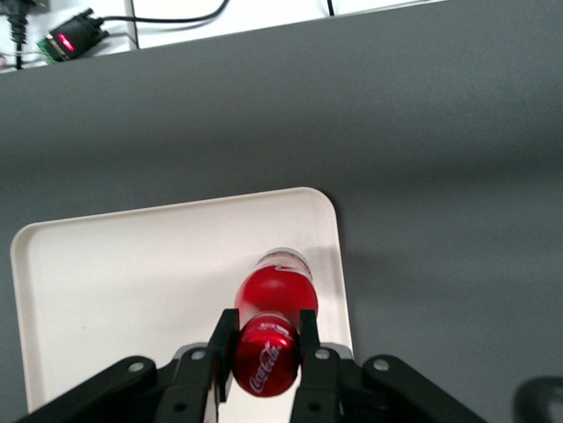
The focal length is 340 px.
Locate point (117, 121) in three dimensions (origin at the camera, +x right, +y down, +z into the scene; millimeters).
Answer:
(-194, -105, 389)

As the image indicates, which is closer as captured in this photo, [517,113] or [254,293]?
[254,293]

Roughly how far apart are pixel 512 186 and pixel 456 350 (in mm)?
183

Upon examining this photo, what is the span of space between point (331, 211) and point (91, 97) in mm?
306

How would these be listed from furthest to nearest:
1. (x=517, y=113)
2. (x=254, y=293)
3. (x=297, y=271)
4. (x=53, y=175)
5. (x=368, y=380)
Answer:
(x=53, y=175)
(x=517, y=113)
(x=297, y=271)
(x=254, y=293)
(x=368, y=380)

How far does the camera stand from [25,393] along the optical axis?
398mm

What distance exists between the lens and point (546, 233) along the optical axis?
351 mm

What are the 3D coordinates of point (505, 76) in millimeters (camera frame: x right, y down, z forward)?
(232, -143, 354)

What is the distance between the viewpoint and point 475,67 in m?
0.36

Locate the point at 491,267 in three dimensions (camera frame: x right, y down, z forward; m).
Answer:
(0.217, 0.059, 0.355)

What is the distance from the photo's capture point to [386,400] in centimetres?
9.4

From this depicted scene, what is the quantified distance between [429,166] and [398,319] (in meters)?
0.17

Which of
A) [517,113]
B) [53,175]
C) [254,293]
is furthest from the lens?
[53,175]

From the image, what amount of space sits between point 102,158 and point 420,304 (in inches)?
15.43

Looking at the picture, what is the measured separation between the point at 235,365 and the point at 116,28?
1.393ft

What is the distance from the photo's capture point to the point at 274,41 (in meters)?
0.37

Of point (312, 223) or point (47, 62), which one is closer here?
point (312, 223)

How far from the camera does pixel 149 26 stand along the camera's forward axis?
0.40 metres

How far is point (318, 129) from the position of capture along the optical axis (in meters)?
0.37

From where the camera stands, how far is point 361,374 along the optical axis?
105mm

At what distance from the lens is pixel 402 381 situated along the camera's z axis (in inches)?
3.74

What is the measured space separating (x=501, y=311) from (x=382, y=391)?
332mm

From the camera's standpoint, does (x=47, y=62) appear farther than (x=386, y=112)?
Yes
